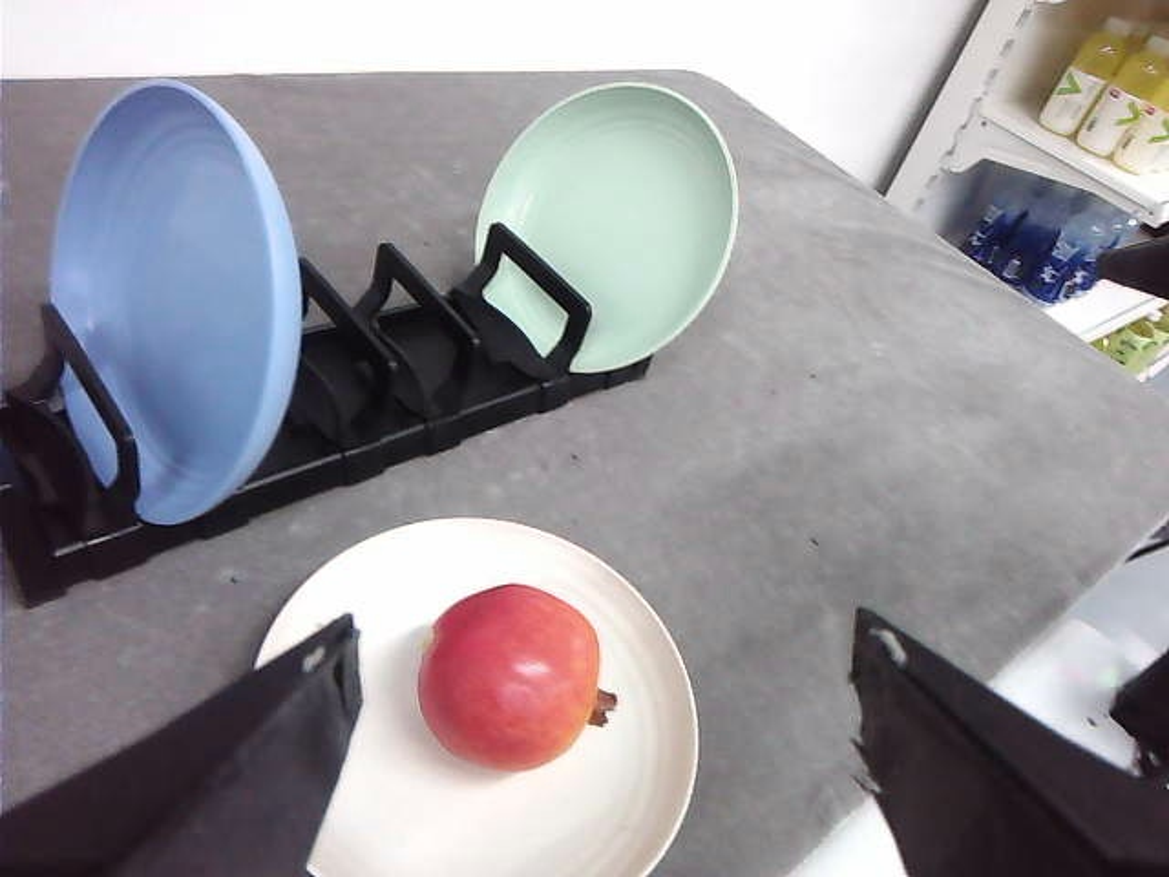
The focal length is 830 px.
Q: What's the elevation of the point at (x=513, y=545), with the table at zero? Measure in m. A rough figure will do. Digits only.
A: 0.02
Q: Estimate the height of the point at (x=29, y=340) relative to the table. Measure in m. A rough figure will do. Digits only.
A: 0.00
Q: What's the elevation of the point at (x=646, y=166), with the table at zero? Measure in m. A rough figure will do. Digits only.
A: 0.13
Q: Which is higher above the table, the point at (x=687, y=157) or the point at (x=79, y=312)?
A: point at (x=687, y=157)
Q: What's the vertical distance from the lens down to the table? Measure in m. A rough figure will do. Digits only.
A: 0.38
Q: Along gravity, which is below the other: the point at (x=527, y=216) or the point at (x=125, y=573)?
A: point at (x=125, y=573)
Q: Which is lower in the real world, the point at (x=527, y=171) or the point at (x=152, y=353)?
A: point at (x=152, y=353)
